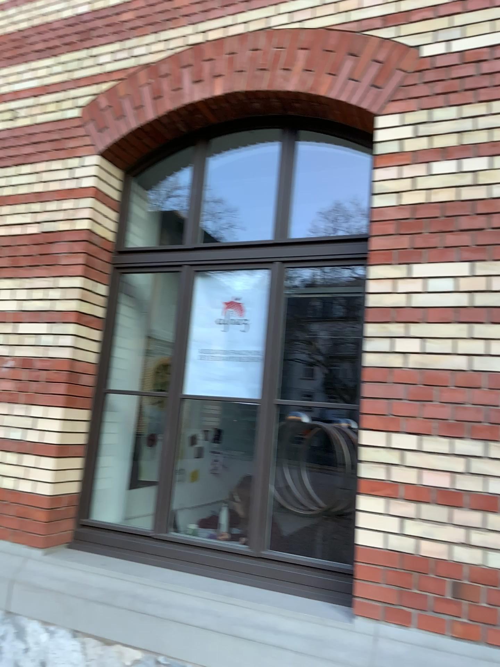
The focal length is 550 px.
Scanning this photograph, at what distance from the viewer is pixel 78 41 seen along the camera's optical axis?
365 centimetres

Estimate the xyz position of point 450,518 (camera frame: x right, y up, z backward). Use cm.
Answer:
(83, -79, -229)

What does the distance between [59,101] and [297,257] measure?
76.3 inches

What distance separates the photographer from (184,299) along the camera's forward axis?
3.31 meters

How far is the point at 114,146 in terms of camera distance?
3.47m

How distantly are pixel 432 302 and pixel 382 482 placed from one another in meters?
0.83

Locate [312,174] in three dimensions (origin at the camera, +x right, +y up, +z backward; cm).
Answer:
(51, 121, -440)

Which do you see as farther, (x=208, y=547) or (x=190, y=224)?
(x=190, y=224)

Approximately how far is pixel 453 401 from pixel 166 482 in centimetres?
160

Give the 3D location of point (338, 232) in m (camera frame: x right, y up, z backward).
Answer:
(0.73, 0.76, -4.48)

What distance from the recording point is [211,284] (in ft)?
10.8

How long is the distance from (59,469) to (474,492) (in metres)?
2.23

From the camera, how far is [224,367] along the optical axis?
10.5 feet

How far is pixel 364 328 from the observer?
2.58 metres

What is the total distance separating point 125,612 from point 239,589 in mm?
568

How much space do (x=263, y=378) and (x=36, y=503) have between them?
145 cm

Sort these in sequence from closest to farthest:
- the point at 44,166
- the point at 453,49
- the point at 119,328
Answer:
the point at 453,49, the point at 44,166, the point at 119,328

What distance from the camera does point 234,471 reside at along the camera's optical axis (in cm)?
432

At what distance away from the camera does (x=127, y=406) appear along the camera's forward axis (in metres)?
3.93

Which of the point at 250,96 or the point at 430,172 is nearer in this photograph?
the point at 430,172

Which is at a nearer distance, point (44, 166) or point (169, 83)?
point (169, 83)

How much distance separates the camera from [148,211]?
4621mm

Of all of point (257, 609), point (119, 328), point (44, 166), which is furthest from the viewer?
point (119, 328)
